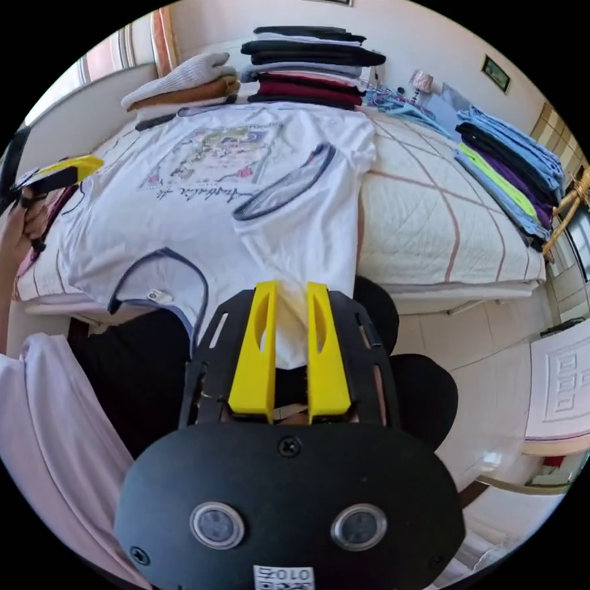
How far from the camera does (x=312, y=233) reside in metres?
0.185

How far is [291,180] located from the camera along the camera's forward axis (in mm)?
197

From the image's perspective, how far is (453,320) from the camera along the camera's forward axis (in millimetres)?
747

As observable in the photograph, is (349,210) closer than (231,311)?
No

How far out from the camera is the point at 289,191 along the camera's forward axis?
7.59 inches

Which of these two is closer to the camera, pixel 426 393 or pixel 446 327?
pixel 426 393

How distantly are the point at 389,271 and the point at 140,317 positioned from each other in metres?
0.336

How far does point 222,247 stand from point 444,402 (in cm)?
31.6

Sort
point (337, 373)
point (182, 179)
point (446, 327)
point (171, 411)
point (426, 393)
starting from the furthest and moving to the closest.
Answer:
point (446, 327), point (182, 179), point (426, 393), point (171, 411), point (337, 373)

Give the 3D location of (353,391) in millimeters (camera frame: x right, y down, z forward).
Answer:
(22, 35, 61)

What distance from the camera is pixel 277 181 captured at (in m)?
0.195

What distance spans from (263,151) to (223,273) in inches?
7.20

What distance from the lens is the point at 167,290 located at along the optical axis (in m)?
0.211

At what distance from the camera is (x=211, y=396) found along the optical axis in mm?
58

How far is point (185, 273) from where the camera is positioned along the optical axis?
0.206 meters

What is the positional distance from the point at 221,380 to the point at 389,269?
24.5 centimetres

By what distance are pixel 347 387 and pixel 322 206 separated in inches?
7.30

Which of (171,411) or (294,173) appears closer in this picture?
(171,411)

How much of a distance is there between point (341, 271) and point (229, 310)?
0.113m

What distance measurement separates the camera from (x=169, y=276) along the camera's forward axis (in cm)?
20.6

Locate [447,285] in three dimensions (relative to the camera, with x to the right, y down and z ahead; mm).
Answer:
(264, -22, 258)

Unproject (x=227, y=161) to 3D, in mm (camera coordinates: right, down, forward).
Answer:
(-91, -184, 208)

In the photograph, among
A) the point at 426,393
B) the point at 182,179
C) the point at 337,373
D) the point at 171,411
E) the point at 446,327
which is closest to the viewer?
the point at 337,373
